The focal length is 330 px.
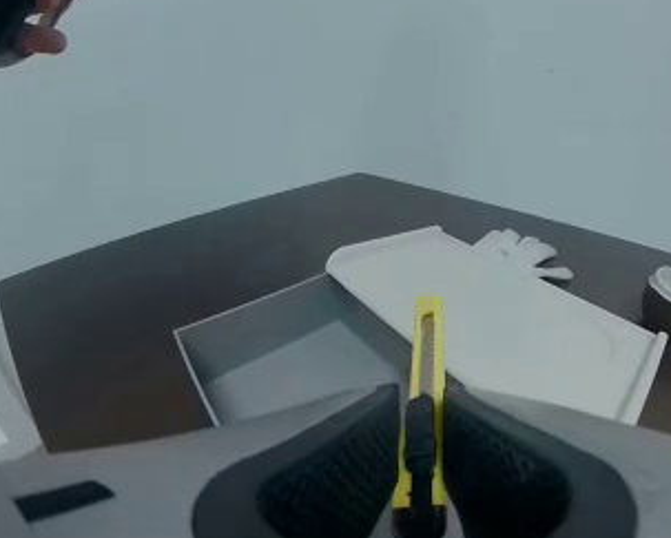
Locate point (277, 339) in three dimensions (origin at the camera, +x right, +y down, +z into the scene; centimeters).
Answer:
(-5.0, 6.1, 29.6)

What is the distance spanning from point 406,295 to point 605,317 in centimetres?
16.3

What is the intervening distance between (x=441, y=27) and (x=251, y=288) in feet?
2.28

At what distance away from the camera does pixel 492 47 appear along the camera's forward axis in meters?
0.57

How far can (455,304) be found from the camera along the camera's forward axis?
0.797 ft

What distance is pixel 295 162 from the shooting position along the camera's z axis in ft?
3.53

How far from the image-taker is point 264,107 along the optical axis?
105.9 centimetres

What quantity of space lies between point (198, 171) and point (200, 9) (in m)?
0.49

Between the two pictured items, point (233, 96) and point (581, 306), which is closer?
point (581, 306)

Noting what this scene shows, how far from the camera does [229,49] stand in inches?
37.65

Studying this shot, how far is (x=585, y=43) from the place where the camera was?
44.6cm

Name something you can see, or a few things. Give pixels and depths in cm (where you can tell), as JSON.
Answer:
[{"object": "open box", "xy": [260, 357], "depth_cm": 29.3}, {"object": "yellow utility knife", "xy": [426, 355]}]

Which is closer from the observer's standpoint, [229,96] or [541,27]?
[541,27]

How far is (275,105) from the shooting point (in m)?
1.04

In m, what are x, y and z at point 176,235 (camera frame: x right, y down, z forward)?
(-0.251, -0.047, 0.524)

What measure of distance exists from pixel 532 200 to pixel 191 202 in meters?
0.99

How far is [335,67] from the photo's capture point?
0.84 meters

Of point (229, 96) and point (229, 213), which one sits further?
point (229, 96)
